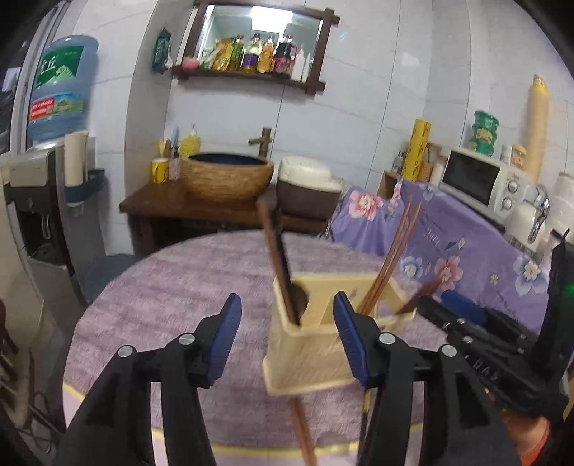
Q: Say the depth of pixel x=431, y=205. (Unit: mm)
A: 856 mm
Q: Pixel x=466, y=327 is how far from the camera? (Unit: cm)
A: 10.4 cm
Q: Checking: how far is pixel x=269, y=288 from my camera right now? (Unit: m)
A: 0.425 m
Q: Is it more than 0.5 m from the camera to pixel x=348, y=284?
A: no
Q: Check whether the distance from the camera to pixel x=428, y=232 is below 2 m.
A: yes
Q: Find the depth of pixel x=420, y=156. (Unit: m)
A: 0.976 m
